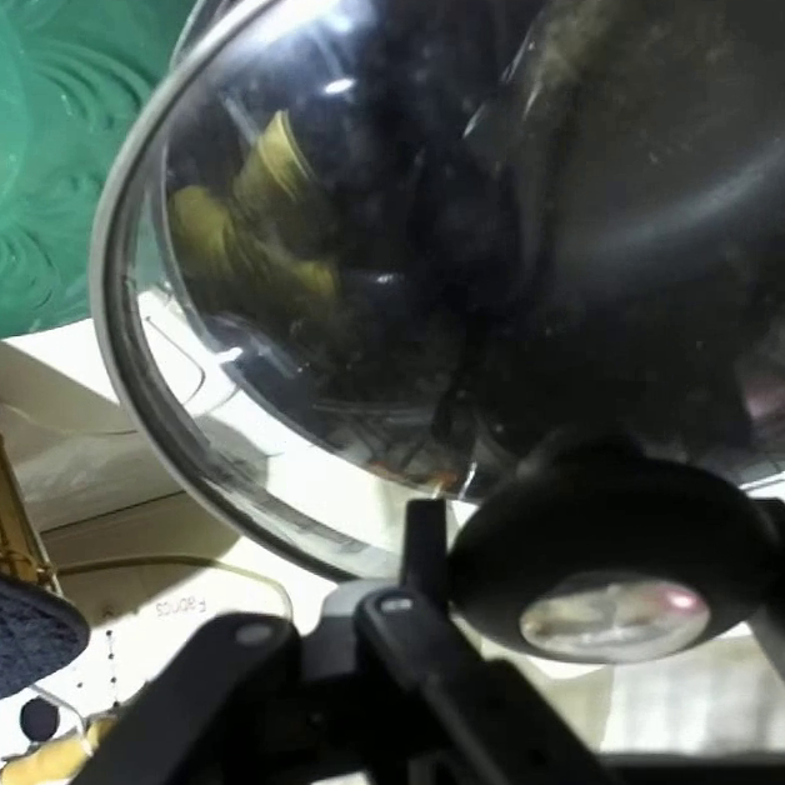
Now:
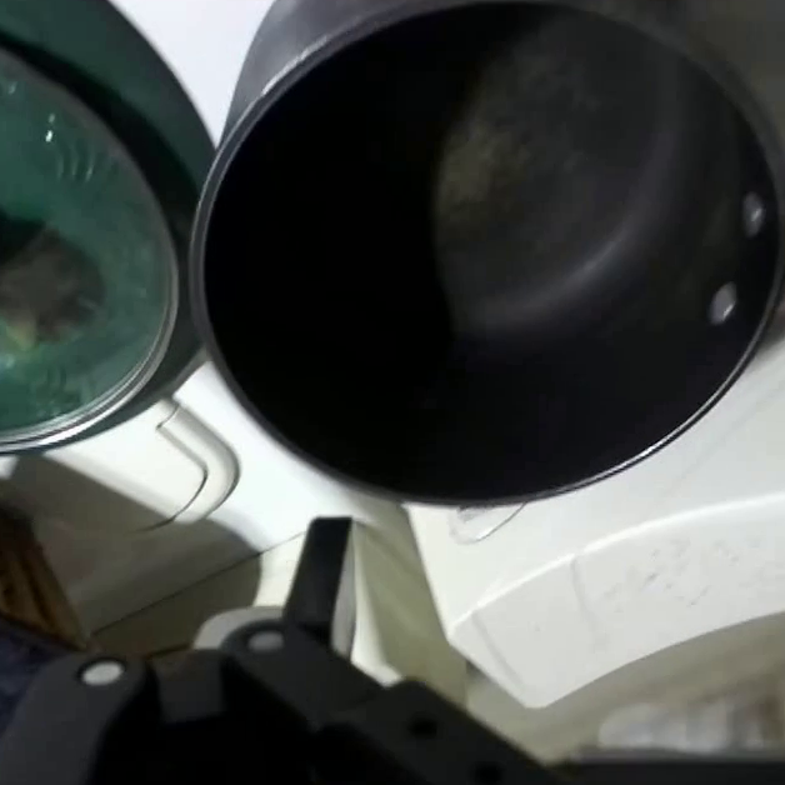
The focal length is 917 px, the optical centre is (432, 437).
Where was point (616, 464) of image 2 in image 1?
hidden
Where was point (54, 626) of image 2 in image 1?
[4, 546]
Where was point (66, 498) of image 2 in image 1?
[28, 385]
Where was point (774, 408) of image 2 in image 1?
out of view
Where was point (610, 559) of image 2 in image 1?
hidden
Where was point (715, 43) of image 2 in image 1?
out of view
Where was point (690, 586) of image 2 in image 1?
hidden
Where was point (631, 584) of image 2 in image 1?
hidden
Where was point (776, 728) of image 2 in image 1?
out of view
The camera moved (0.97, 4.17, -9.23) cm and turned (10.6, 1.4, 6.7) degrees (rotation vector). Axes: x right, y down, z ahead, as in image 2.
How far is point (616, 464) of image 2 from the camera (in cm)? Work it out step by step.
Same point in image 1: hidden, so can't triangulate
Depth by eye ≈ 33.3 cm
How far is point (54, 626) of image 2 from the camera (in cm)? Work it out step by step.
Same point in image 1: (4, 546)
Lens distortion: small
Without the rotation = (4, 546) rotated by (-10.6, -1.4, -6.7) degrees = (-17, 781)
Shift in y = 781 − 626 = 155 px
Pixels from centre = 781 − 437 = 344 px
Depth = (focal length × move down − pixels from centre × move ahead) / shift = (917 × 4.17 − 344 × (-9.23)) / 155 = (3823.89 − (-3175.12)) / 155 = 6999.01 / 155 = 45.2 cm
